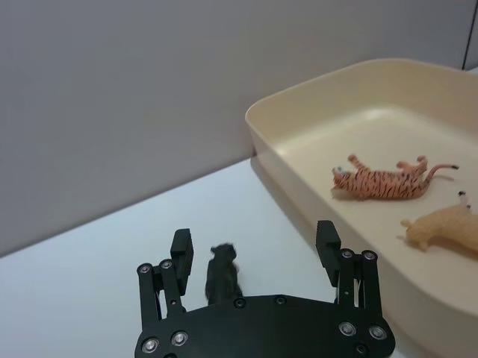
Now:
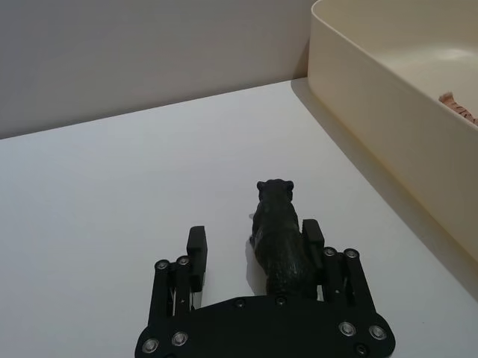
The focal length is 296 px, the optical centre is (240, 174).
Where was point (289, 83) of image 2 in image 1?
[249, 160]
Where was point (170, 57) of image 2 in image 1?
[150, 164]
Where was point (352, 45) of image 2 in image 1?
[262, 141]
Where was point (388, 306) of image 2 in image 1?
hidden
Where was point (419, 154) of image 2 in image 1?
[313, 213]
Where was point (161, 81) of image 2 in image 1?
[147, 181]
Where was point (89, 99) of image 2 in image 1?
[97, 204]
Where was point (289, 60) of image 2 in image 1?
[242, 145]
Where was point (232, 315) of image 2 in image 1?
on the gripper
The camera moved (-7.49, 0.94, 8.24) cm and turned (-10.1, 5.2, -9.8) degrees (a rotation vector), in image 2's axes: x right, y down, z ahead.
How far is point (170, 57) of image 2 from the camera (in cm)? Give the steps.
In image 1: (150, 164)
Lens distortion: small
With the camera's turn undone = (150, 164) rotated by (10.1, -5.2, 9.8) degrees = (125, 91)
Shift in x = 125 − 170 = -45 px
Pixels from centre = 125 − 240 = -115 px
Depth = (focal length × move right − pixels from centre × move ahead) ÷ shift = (296 × (-7.49) − (-115) × 8.24) ÷ (-45) = (-2217.04 − (-947.6)) ÷ (-45) = -1269.44 ÷ (-45) = 28.2 cm
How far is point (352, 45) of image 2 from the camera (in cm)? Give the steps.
In image 1: (262, 141)
Lens distortion: small
With the camera's turn undone = (262, 141) rotated by (10.1, -5.2, 9.8) degrees = (245, 89)
Shift in x = 245 − 352 = -107 px
Pixels from centre = 245 − 240 = 5 px
Depth = (focal length × move right − pixels from centre × move ahead) ÷ shift = (296 × (-7.49) − 5 × 8.24) ÷ (-107) = (-2217.04 − 41.2) ÷ (-107) = -2258.24 ÷ (-107) = 21.1 cm
